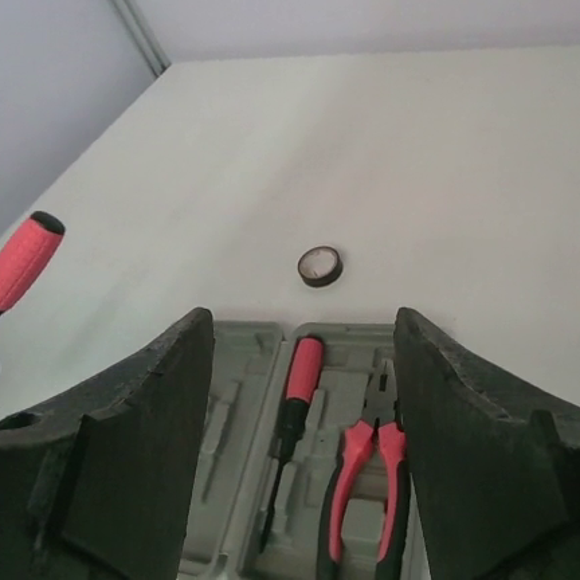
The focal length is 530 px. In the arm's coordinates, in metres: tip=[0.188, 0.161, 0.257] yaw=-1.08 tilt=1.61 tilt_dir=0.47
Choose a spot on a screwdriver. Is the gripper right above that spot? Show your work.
Screwdriver: at (306, 365)
Where the gripper would land: (420, 534)
Error right in the image ≈ -0.070 m
Error up in the image ≈ 0.124 m
Image right, in the arm's axes = (cos(yaw), sin(yaw)) = (cos(-1.08), sin(-1.08)) = (0.471, -0.882)
Image up, in the arm's axes = (-sin(yaw), cos(yaw)) = (0.882, 0.471)
Move = error right × image right + error up × image up = -0.070 × (0.471, -0.882) + 0.124 × (0.882, 0.471) = (0.076, 0.120) m
New position = tip + move = (0.188, 0.161) + (0.076, 0.120) = (0.264, 0.281) m
Distance to move = √(0.076² + 0.120²) = 0.142 m
Lined up (within 0.02 m)? 0.142 ≥ 0.02, so no
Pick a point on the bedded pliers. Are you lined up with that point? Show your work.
Bedded pliers: at (377, 426)
Where the gripper would land: (420, 534)
Error right in the image ≈ -0.019 m
Error up in the image ≈ 0.069 m
Image right, in the arm's axes = (cos(yaw), sin(yaw)) = (cos(-1.08), sin(-1.08)) = (0.471, -0.882)
Image up, in the arm's axes = (-sin(yaw), cos(yaw)) = (0.882, 0.471)
Move = error right × image right + error up × image up = -0.019 × (0.471, -0.882) + 0.069 × (0.882, 0.471) = (0.052, 0.049) m
New position = tip + move = (0.188, 0.161) + (0.052, 0.049) = (0.240, 0.210) m
Distance to move = √(0.052² + 0.049²) = 0.071 m
Lined up (within 0.02 m)? 0.071 ≥ 0.02, so no
